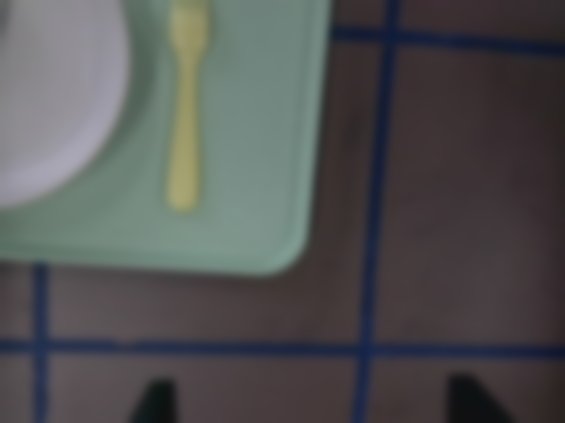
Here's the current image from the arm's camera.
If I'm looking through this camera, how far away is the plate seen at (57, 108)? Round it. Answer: Somewhere near 32 centimetres.
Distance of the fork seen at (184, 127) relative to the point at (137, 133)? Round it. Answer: The distance is about 3 centimetres.
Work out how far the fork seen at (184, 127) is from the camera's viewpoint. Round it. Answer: It's roughly 33 centimetres from the lens.
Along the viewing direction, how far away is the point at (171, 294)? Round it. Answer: About 35 centimetres from the camera.
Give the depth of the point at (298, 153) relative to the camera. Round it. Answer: I'd say 35 centimetres.
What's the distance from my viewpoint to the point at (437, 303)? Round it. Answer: Roughly 38 centimetres from the viewpoint.
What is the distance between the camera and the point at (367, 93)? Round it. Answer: Roughly 35 centimetres from the viewpoint.
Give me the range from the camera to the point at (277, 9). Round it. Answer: Its depth is about 33 centimetres.
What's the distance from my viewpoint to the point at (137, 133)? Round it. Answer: Estimated at 33 centimetres.
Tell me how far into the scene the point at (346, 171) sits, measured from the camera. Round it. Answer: That's 35 centimetres.
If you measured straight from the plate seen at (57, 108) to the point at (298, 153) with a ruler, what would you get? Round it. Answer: Around 17 centimetres, point to point.
